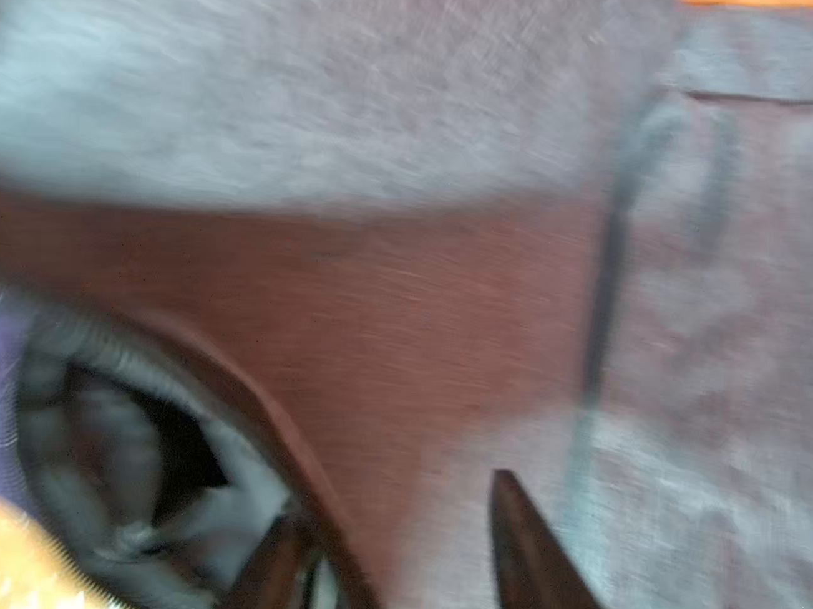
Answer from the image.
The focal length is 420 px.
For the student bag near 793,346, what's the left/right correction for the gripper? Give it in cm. right: 15.3cm
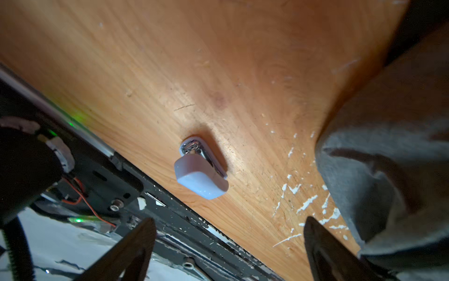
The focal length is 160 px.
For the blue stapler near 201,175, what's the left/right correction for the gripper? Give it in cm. left: 2.0cm
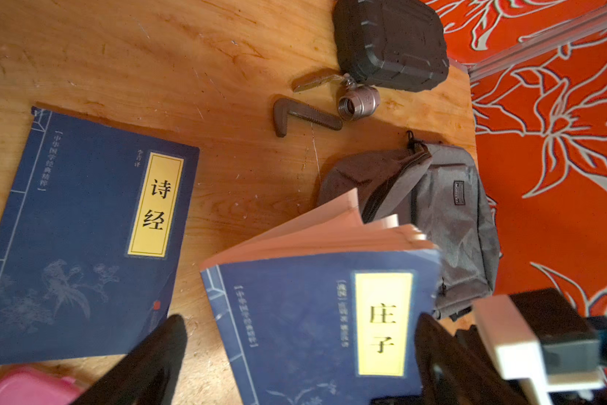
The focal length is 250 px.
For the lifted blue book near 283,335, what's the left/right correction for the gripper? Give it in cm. left: 0.8cm
